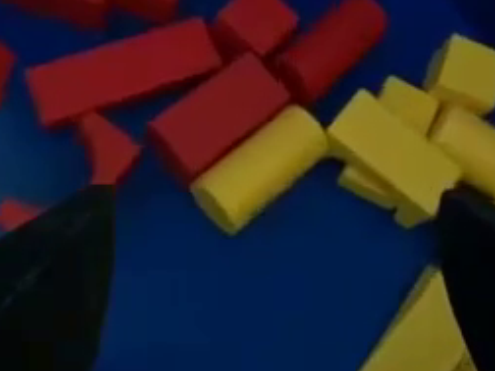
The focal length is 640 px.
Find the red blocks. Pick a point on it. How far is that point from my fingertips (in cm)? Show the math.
Where the fingertips would meet: at (277, 208), depth ≈ 10.9 cm
Red blocks: at (171, 79), depth ≈ 30.1 cm
Ahead = object depth − fingertip depth = 30.1 − 10.9 = 19.2 cm
Right of the fingertips ≈ -3.1 cm
Down from the fingertips ≈ -2.8 cm
Straight-line distance = √(ahead² + right² + down²) = √(19.2² + (-3.1)² + (-2.8)²) = 19.6 cm
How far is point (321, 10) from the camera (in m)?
0.35
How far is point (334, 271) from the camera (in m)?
0.30
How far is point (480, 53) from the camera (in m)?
0.32
